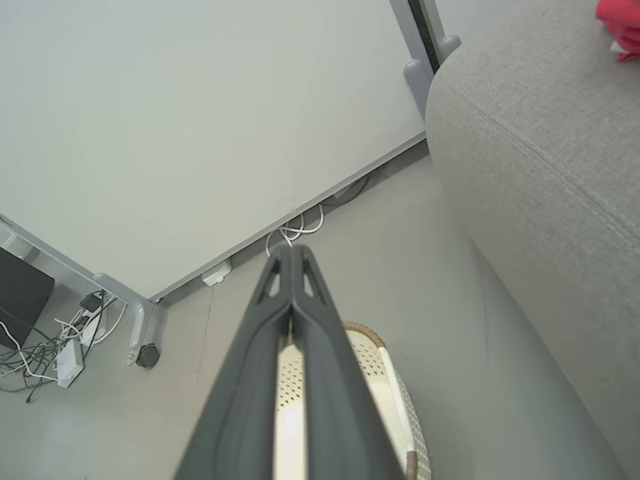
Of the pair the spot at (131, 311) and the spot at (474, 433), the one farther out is the spot at (131, 311).
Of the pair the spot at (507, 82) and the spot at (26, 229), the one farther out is the spot at (26, 229).
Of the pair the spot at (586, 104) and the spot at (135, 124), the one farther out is the spot at (135, 124).
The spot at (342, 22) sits 0.596 m from the camera.
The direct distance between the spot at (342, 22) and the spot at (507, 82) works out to 0.416 m.
